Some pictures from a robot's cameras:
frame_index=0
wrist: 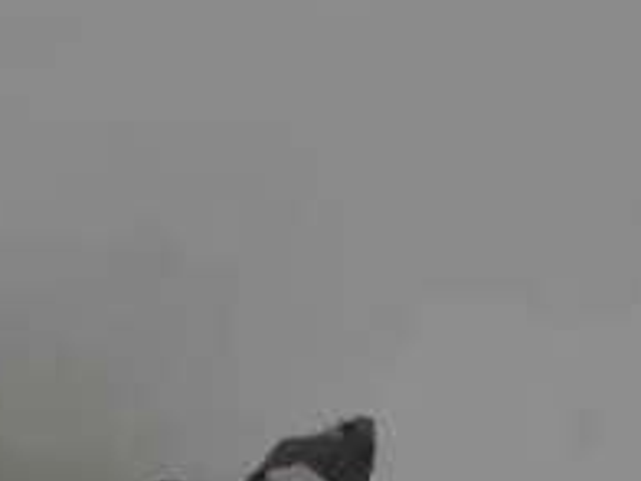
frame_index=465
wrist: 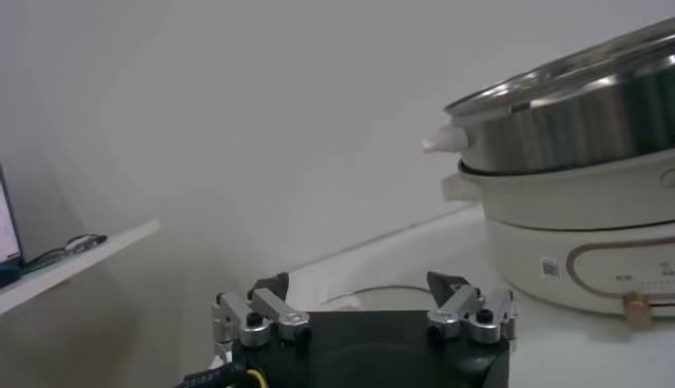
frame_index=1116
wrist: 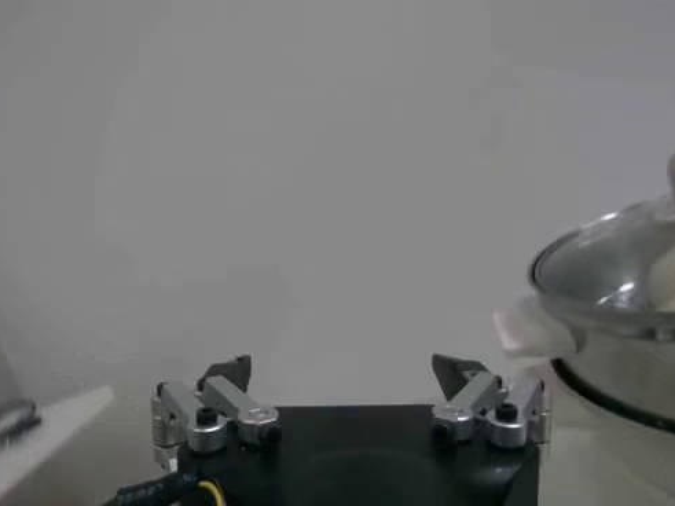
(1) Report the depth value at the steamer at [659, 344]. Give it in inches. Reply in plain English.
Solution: It's 9.5in away.
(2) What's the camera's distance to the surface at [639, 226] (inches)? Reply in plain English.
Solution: Roughly 16.7in.
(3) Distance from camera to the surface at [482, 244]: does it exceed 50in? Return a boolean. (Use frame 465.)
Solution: false
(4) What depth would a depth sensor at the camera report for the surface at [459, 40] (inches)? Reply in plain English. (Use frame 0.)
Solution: It's about 25.5in away.
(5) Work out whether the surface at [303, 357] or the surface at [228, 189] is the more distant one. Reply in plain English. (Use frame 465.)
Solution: The surface at [228, 189] is the more distant one.
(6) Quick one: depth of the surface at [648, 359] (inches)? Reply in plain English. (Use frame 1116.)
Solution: Its depth is about 9.9in.
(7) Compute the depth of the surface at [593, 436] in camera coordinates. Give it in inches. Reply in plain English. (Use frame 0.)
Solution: 26.2in.
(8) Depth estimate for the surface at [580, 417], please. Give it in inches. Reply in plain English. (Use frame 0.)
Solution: I'd say 26.2in.
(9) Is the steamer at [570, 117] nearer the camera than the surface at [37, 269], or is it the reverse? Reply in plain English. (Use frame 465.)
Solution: I'd say the steamer at [570, 117].
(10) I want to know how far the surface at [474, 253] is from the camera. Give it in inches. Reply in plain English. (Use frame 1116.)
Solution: It's 24.4in away.
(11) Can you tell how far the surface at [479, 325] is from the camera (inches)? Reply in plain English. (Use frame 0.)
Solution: Approximately 26.5in.
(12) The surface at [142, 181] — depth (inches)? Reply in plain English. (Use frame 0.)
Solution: About 28.2in from the camera.
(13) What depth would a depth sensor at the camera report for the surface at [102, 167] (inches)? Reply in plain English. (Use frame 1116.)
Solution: 24.9in.
